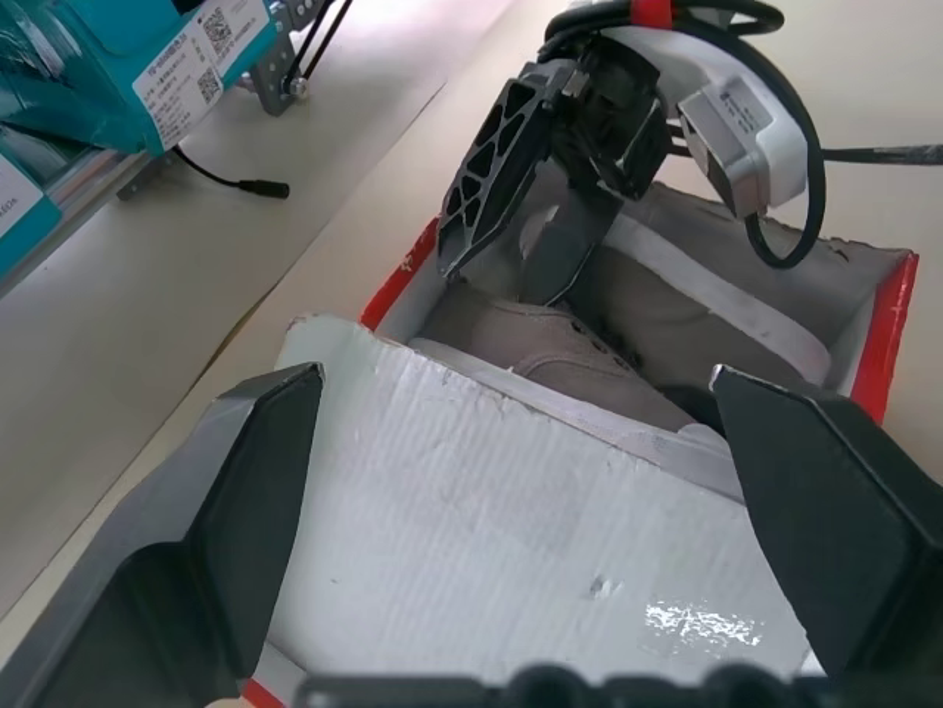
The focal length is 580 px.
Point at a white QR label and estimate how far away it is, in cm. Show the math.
Position in the image: (179, 89)
Opposite edges: (154, 62), (206, 111)
Size in the image = sqrt((206 - 154)^2 + (111 - 62)^2) = 71 px
Real size: about 4.2 cm
Distance from the camera = focal length * real size / size in the image = 580 * 4.2 / 71 = 34.3 cm
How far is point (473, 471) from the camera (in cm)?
22.9
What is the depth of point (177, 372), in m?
0.34
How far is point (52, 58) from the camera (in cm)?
28.9
